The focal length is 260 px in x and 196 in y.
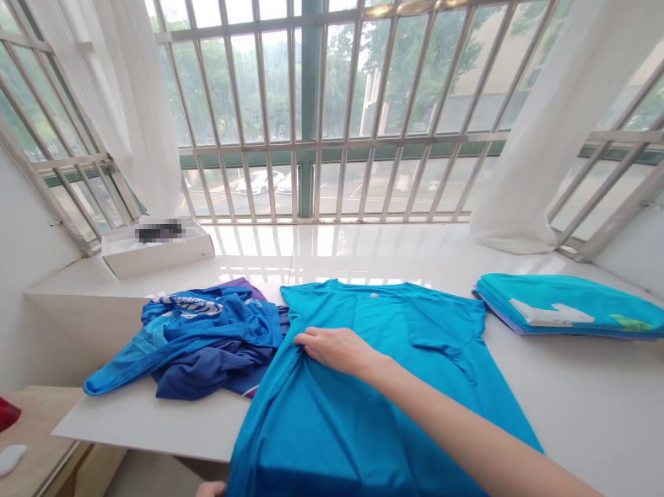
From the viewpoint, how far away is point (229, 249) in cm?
137.5

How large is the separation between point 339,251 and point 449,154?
67.0cm

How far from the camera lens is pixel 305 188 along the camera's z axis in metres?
1.20

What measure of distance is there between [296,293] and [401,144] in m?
0.88

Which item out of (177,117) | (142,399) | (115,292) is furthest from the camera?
(177,117)

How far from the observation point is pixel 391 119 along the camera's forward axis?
103.6cm

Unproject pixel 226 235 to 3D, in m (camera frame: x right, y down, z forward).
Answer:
(-0.561, -0.095, 1.308)

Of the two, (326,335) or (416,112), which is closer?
(326,335)

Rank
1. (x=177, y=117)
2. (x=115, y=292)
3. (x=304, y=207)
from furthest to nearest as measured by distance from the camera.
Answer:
(x=304, y=207), (x=177, y=117), (x=115, y=292)

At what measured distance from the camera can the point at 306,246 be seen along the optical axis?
138.7cm

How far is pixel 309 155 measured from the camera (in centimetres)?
112.7

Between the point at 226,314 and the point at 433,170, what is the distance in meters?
1.06

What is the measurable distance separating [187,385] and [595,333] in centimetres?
66.4

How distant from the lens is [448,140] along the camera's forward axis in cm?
110.9

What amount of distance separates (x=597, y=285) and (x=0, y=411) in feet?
4.57

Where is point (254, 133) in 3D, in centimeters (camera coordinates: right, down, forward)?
(-31.1, -58.9, 103.8)

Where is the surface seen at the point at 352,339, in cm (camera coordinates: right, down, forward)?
(3.0, 18.9, 40.9)

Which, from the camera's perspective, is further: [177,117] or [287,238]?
[287,238]

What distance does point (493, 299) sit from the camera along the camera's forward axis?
0.60m

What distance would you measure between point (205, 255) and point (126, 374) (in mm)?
636

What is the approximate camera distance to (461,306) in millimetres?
613

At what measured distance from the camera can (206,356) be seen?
360mm

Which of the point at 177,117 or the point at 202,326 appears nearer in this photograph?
the point at 202,326
